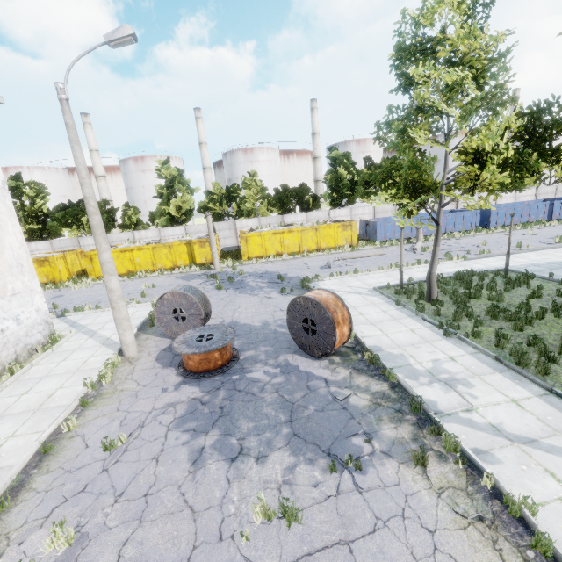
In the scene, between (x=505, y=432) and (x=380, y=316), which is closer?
(x=505, y=432)

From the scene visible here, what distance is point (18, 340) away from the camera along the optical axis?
1090 cm

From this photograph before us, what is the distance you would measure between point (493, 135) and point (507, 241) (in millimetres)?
18770

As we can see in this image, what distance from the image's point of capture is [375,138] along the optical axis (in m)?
11.6

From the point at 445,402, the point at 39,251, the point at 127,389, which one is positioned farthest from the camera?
the point at 39,251

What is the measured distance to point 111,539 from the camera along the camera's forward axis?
4.50m

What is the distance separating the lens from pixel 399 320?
36.5 ft

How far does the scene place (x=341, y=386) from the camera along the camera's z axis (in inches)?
299

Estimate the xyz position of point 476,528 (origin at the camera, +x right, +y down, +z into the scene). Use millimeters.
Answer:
(2887, 3653, 4152)

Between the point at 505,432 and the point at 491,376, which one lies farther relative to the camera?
the point at 491,376

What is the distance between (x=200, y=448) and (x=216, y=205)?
3410 centimetres

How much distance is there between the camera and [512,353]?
8109 millimetres

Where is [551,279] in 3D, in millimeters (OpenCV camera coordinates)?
(13173, -64, 13664)

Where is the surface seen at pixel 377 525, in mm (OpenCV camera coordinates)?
(1477, 3757, 4316)

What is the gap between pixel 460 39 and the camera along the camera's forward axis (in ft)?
31.4

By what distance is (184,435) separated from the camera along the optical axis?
6465mm

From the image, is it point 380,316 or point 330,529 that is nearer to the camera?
point 330,529

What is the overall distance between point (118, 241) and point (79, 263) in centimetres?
489

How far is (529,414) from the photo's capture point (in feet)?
19.9

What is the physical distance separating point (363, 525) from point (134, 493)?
4.11 meters

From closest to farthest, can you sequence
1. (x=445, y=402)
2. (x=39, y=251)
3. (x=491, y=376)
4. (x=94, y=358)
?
(x=445, y=402), (x=491, y=376), (x=94, y=358), (x=39, y=251)

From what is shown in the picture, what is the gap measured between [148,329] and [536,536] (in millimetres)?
13229

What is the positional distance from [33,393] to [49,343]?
4.62 metres
